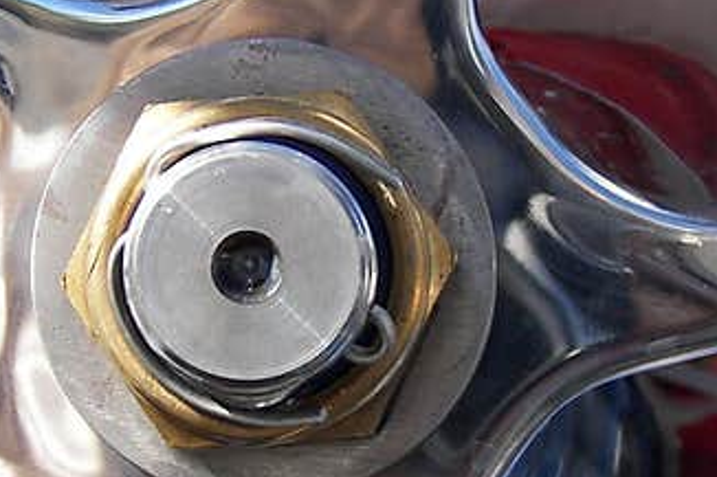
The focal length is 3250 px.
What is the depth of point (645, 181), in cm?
49.3
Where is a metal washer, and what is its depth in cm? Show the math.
Position in the image: (410, 161)
Edges: (62, 390), (462, 152)
Span in the image = √((462 − 62)² + (390 − 152)²) = 465 px
Real span ≈ 7.0 cm
Distance from the camera = focal length × real span ÷ span in the image = 3250 × 7.0 ÷ 465 = 48.9 cm
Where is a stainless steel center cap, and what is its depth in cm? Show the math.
Position in the image: (249, 267)
Edges: (119, 262), (379, 271)
Span in the image = √((379 − 119)² + (271 − 262)²) = 260 px
Real span ≈ 3.7 cm
Distance from the camera = focal length × real span ÷ span in the image = 3250 × 3.7 ÷ 260 = 46.2 cm
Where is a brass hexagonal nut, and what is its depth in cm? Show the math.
Position in the image: (403, 291)
Edges: (113, 168), (403, 365)
Span in the image = √((403 − 113)² + (365 − 168)²) = 351 px
Real span ≈ 5.2 cm
Distance from the camera = focal length × real span ÷ span in the image = 3250 × 5.2 ÷ 351 = 48.1 cm
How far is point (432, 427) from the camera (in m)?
0.488
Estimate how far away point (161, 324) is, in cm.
46.8
